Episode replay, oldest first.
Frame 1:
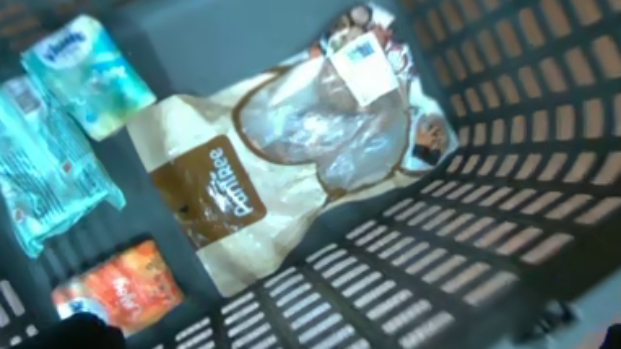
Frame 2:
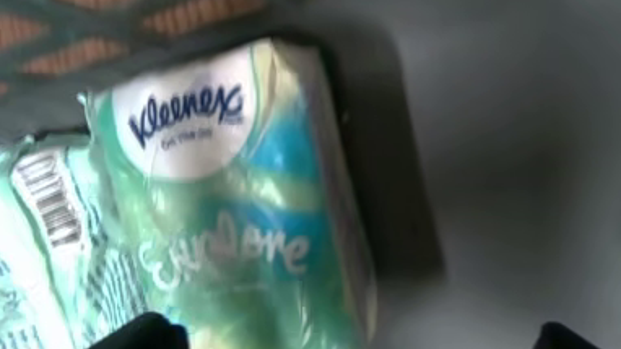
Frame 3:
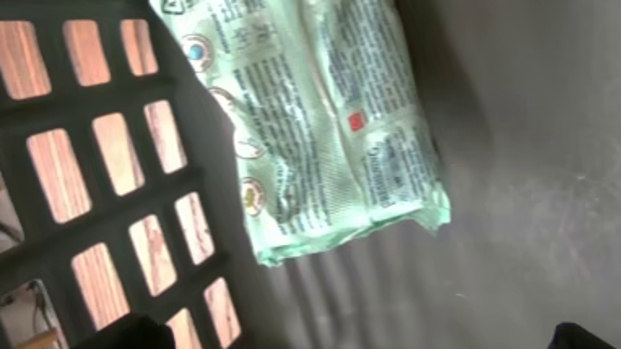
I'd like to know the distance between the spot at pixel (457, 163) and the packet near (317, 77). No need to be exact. 59 mm or so.
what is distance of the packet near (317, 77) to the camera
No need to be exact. The camera is 172 mm from the packet near (317, 77).
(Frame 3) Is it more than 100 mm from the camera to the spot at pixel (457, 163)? Yes.
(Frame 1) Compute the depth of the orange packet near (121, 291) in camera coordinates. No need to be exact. I'd say 381 mm.
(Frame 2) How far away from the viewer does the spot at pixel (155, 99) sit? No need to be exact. The spot at pixel (155, 99) sits about 118 mm away.
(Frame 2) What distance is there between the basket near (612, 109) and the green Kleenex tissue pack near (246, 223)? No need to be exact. Best guess: 83 mm.
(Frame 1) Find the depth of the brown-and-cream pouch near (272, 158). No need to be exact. Its depth is about 399 mm.
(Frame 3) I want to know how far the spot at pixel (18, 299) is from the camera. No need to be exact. Estimated at 141 mm.
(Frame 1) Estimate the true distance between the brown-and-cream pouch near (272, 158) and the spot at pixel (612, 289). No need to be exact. It comes to 254 mm.
